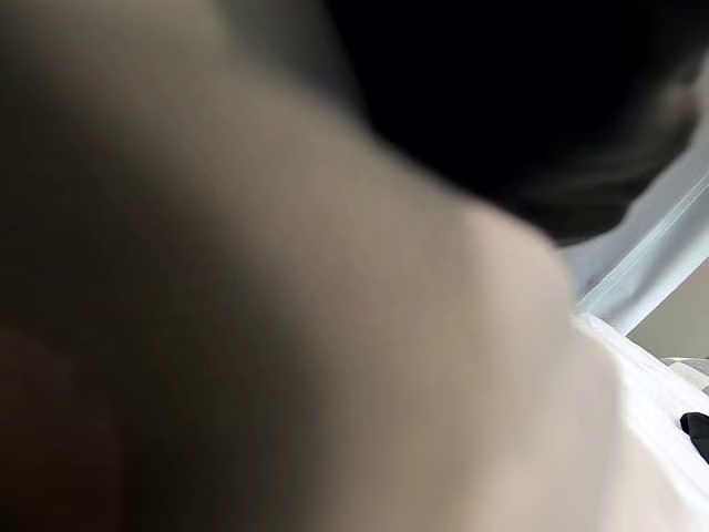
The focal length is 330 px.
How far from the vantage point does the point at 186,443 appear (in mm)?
45

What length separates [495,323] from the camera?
0.063m

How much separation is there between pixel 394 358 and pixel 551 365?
0.061 meters

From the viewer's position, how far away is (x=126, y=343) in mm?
46

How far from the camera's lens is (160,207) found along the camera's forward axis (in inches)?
1.76

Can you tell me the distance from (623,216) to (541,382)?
0.161ft

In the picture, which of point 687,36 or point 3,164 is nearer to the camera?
point 3,164

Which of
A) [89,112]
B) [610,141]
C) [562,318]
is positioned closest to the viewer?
[89,112]

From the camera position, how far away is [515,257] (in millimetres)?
68

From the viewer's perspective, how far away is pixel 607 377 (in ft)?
0.464

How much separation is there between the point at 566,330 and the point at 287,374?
90mm

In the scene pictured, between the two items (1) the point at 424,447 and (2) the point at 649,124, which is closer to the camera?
(1) the point at 424,447

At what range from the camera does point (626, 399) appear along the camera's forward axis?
174mm

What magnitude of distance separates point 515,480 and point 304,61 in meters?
0.084

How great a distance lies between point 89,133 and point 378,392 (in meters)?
0.052

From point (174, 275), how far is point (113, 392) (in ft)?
0.064

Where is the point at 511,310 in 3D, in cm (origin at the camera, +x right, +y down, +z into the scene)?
(3.0, 0.7, 6.7)

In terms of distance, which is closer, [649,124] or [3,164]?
[3,164]

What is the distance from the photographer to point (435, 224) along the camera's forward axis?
57 millimetres

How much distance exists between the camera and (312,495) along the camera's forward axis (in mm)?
43

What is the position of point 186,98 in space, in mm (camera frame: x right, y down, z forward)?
(-24, -24, 45)

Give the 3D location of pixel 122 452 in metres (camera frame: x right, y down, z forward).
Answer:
(-0.034, 0.025, 0.048)

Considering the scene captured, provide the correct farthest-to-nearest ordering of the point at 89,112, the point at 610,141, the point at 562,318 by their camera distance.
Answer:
the point at 562,318 → the point at 610,141 → the point at 89,112
